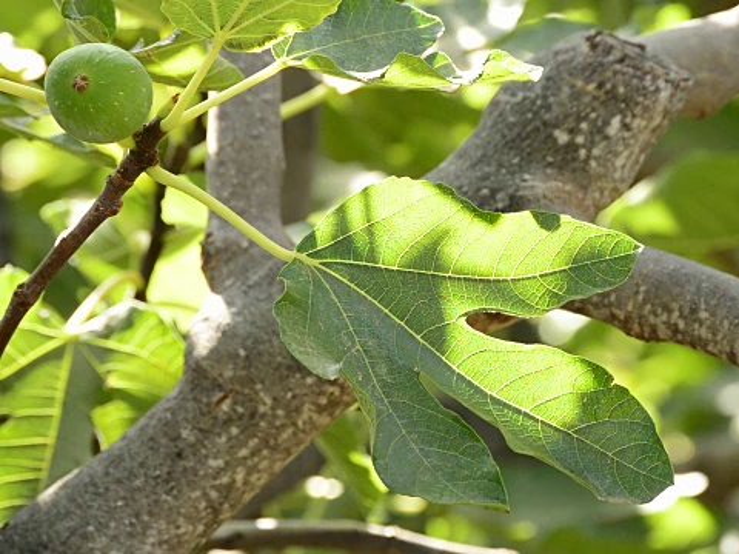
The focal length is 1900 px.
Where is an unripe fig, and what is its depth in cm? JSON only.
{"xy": [99, 93], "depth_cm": 64.7}
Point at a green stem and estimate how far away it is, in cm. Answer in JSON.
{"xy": [220, 211], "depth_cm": 70.1}
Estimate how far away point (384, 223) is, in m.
0.713
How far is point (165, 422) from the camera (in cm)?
78.7
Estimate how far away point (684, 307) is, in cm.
77.9
